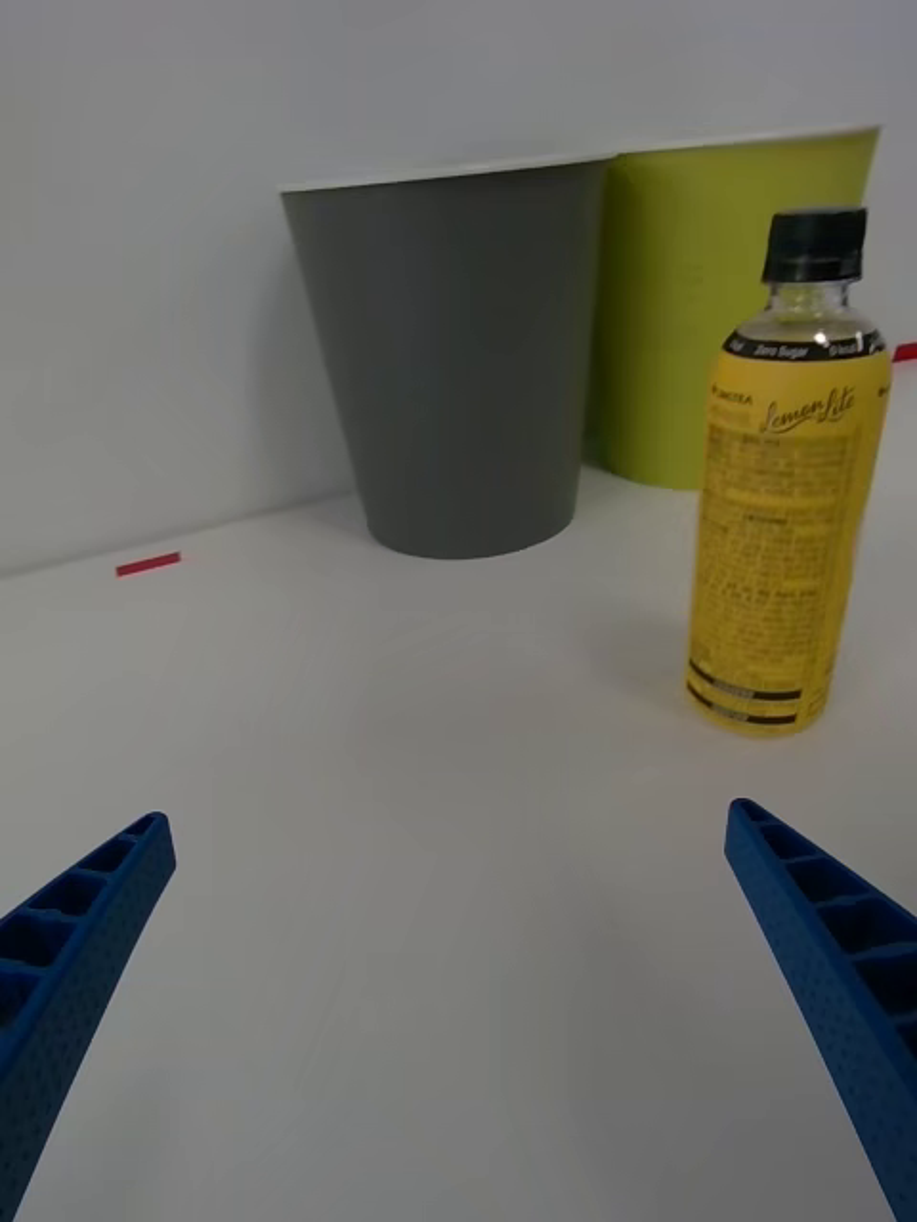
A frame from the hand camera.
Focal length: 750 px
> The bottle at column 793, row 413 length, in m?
approximately 0.202 metres
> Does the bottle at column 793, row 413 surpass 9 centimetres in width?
no
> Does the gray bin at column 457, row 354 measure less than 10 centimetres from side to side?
no
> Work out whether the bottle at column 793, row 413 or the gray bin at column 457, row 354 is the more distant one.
the gray bin
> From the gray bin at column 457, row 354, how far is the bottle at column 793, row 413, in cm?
approximately 22.6 centimetres
